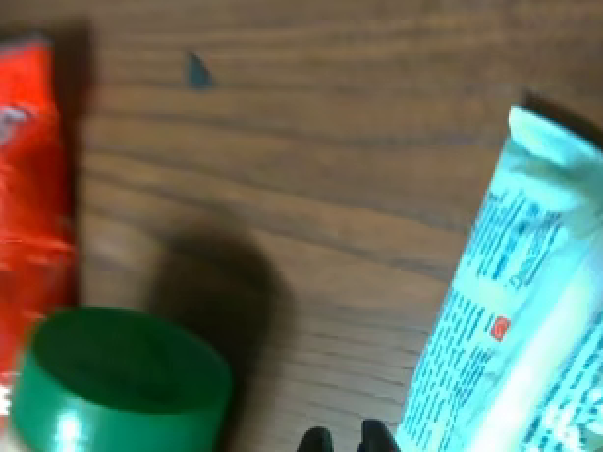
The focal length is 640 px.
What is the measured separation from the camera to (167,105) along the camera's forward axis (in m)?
0.239

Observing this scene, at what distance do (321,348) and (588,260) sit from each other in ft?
0.308

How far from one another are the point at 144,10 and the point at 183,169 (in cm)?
6.3

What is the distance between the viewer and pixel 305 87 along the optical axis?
20.5 centimetres

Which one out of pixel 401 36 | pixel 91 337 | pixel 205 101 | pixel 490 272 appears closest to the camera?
pixel 490 272

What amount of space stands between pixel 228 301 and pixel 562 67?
131mm

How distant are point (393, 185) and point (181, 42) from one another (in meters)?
0.100

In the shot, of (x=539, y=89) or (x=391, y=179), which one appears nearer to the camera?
(x=539, y=89)

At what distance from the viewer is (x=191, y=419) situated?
0.188 meters

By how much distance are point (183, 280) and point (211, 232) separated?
22mm

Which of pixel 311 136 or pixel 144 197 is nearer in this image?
pixel 311 136

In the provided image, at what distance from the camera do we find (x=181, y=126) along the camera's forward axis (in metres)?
0.235

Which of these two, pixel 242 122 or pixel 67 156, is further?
pixel 67 156

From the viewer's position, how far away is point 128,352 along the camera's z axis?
20.5 cm

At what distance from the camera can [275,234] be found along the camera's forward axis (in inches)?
8.39

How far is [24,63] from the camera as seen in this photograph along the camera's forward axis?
247 mm

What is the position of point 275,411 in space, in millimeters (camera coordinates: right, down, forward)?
(-8, 63, 215)

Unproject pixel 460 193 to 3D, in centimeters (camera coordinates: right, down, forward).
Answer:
(4.5, -0.9, 17.7)

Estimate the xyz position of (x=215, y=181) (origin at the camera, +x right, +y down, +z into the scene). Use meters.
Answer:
(-0.030, -0.015, 0.227)

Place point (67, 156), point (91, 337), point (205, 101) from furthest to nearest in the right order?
point (67, 156), point (205, 101), point (91, 337)

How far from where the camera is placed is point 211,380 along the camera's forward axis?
0.207m

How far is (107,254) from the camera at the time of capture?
0.851 ft

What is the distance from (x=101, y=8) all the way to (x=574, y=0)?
0.180m
